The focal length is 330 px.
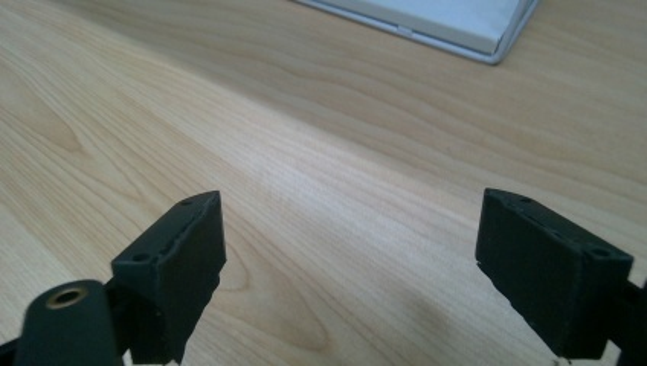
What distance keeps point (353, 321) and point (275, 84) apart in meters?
0.135

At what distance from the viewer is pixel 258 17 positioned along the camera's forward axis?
0.766ft

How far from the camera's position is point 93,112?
0.185 m

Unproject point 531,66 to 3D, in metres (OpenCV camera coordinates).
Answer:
(0.124, -0.069, 0.195)

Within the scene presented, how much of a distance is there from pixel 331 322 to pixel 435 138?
4.00 inches

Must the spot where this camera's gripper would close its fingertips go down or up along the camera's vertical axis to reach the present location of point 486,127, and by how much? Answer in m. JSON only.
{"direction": "up", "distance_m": 0.035}

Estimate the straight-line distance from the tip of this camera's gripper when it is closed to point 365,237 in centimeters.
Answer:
3.1

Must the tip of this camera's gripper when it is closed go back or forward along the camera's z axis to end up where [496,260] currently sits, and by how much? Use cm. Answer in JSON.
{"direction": "back", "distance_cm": 2.7}

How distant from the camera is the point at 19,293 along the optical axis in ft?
0.422

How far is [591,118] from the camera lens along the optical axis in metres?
0.171

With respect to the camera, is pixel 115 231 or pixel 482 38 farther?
pixel 482 38

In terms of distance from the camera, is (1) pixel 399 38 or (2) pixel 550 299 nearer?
(2) pixel 550 299

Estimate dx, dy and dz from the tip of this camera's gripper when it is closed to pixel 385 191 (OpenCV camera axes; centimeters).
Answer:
(1.9, -0.3, 3.7)

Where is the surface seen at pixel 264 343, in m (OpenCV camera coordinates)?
(-0.020, 0.057, 0.116)

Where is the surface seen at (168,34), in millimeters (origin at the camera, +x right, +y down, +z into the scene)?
(-106, -102, 226)

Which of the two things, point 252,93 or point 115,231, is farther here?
point 252,93

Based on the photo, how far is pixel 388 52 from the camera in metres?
0.206

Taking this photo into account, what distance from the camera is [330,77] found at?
195 millimetres

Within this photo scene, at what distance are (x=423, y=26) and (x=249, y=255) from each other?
171mm

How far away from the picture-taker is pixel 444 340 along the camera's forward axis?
4.52 inches

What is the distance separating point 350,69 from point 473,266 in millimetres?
129

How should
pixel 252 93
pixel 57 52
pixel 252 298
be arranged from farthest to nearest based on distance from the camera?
pixel 57 52, pixel 252 93, pixel 252 298

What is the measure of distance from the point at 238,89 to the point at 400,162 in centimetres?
10.2

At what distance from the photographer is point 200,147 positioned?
0.550 feet

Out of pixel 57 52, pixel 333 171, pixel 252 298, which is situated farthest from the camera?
pixel 57 52

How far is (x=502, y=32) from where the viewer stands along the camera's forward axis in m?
0.187

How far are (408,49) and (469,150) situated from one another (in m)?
0.084
